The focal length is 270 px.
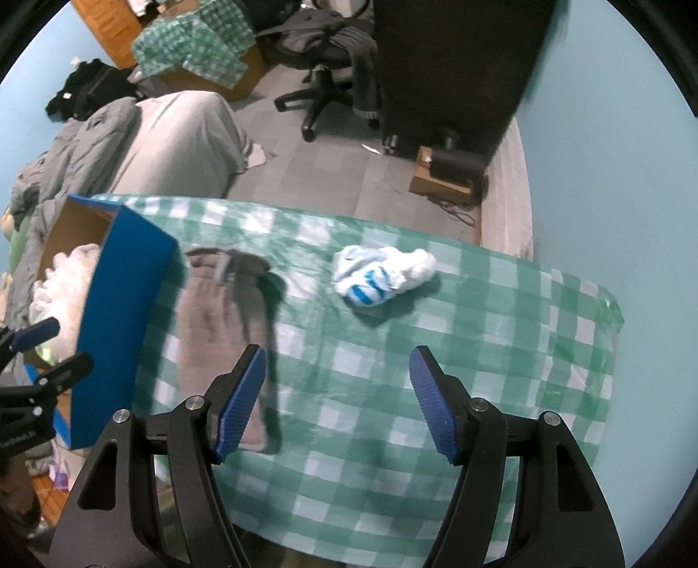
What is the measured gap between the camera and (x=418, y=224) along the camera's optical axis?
3.348ft

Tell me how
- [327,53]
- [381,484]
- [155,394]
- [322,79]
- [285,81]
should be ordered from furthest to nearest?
[285,81] > [322,79] > [327,53] > [155,394] > [381,484]

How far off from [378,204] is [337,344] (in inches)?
35.80

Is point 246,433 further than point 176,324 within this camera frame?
No

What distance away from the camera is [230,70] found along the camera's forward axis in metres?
1.05

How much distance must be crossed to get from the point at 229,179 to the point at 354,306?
1213 mm

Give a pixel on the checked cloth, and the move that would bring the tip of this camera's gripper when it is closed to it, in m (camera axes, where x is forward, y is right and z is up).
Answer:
[502,350], offset (0.100, 0.165, -0.031)

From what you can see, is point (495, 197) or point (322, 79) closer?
point (495, 197)

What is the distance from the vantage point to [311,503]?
0.21 metres

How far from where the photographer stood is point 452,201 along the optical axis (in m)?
1.01

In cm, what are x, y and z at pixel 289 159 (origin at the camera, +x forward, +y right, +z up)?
(117.9, -23.1, 58.9)

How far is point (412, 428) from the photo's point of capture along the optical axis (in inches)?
8.84

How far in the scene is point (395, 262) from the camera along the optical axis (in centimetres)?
22.7

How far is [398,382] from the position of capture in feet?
0.78

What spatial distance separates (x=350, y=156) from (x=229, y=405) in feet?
4.06

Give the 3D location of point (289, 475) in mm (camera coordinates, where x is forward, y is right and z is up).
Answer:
(224, -51, -199)

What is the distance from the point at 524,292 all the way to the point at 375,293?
16.9 centimetres

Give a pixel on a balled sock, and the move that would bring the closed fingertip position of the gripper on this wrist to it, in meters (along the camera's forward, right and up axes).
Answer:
(384, 273), offset (0.094, 0.038, 0.044)

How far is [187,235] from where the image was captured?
12.20 inches
